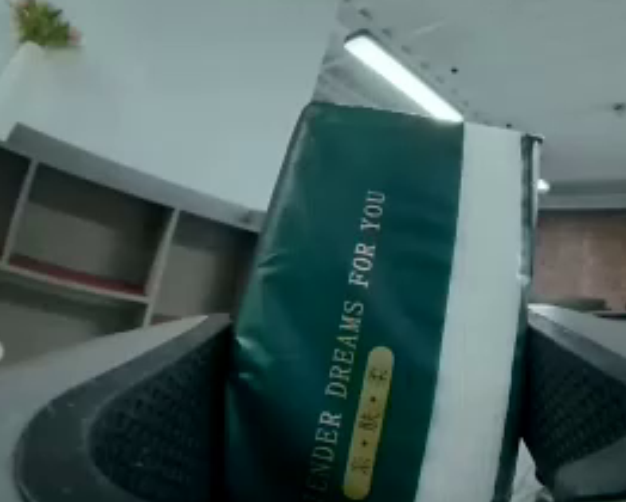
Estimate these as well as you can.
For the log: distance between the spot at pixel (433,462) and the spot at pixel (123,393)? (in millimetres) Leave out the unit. 78
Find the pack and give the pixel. (376,402)
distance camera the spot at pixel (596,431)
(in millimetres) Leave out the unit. 72
